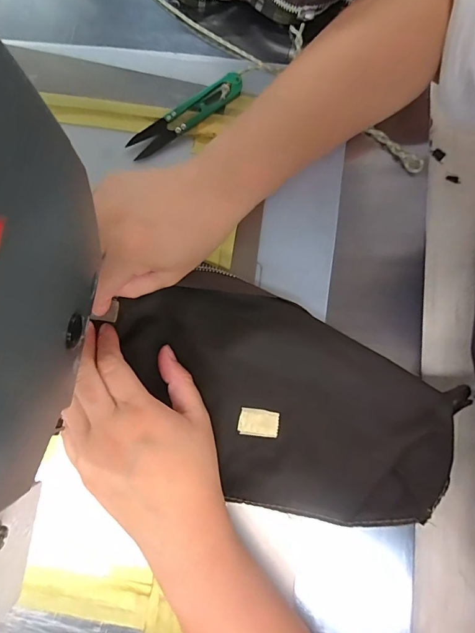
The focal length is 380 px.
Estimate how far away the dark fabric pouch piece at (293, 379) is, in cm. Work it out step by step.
Edge pixels: (111, 322), (447, 483)
Actual size ≈ 24.7 cm
Size in pixels = √((447 − 111)² + (483 − 322)²) = 373 px
Depth = focal length × actual size ÷ size in pixels = 380 × 24.7 ÷ 373 = 25.2 cm
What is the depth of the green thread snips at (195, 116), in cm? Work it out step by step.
Edge pixels: (127, 147), (240, 74)
Actual size ≈ 10.8 cm
Size in pixels = √((240 − 127)² + (147 − 74)²) = 135 px
Depth = focal length × actual size ÷ size in pixels = 380 × 10.8 ÷ 135 = 30.4 cm
